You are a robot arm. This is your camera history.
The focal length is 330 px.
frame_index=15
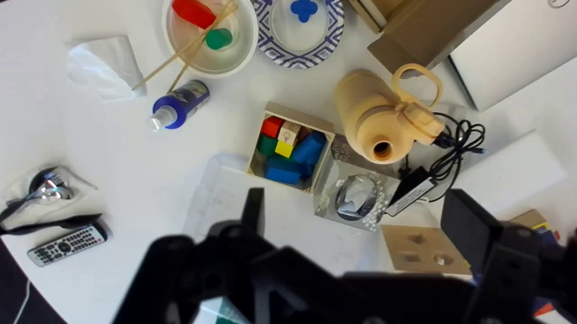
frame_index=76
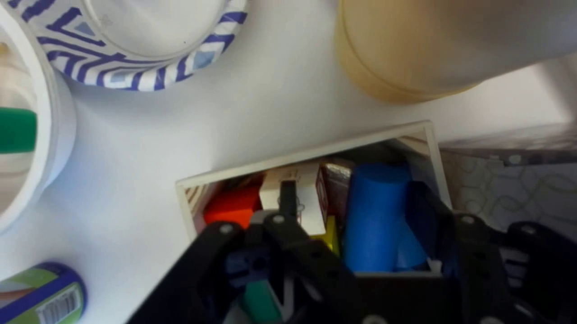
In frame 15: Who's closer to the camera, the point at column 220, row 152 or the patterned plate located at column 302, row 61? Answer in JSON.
{"estimate": "patterned plate located at column 302, row 61"}
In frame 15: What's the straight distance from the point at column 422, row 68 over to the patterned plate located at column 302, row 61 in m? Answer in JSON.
{"estimate_m": 0.231}
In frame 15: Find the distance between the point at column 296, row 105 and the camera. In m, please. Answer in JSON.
{"estimate_m": 0.627}
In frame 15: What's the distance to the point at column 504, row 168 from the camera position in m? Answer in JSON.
{"estimate_m": 0.629}
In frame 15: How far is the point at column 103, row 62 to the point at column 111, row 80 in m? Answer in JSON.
{"estimate_m": 0.037}
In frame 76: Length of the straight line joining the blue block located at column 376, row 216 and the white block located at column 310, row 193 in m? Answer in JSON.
{"estimate_m": 0.035}
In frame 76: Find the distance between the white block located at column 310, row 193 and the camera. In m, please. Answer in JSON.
{"estimate_m": 0.167}
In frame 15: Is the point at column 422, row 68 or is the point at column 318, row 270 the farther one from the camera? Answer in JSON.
{"estimate": "point at column 422, row 68"}
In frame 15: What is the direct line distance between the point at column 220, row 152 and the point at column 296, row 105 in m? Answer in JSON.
{"estimate_m": 0.183}
